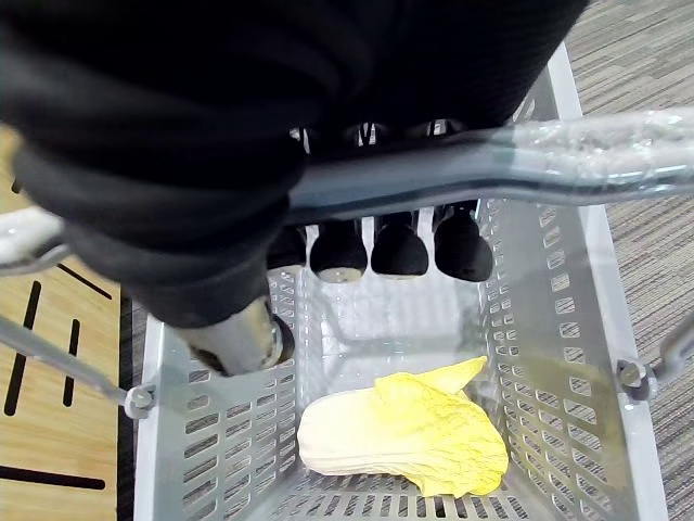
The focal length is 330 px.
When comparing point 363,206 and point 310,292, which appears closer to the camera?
point 363,206

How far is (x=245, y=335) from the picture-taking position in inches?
3.00

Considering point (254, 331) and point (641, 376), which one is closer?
point (254, 331)

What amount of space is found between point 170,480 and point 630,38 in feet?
3.67

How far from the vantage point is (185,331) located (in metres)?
0.07

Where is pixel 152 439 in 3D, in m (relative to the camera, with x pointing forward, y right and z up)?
(0.181, -0.103, -0.091)

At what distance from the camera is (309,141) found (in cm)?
7.2

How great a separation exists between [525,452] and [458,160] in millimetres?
287

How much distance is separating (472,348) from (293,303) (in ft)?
0.66

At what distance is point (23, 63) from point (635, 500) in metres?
0.23

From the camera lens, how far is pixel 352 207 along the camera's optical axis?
2.83 inches

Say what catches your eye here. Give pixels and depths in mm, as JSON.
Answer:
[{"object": "basket", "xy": [607, 358], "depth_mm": 150}]

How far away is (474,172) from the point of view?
65 mm

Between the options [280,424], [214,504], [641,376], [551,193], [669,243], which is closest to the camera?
[551,193]

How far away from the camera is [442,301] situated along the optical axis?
14.61 inches

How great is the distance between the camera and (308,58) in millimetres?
46

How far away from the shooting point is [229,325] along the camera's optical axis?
71mm

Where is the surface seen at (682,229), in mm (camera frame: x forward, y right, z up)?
(506, 542, 69)
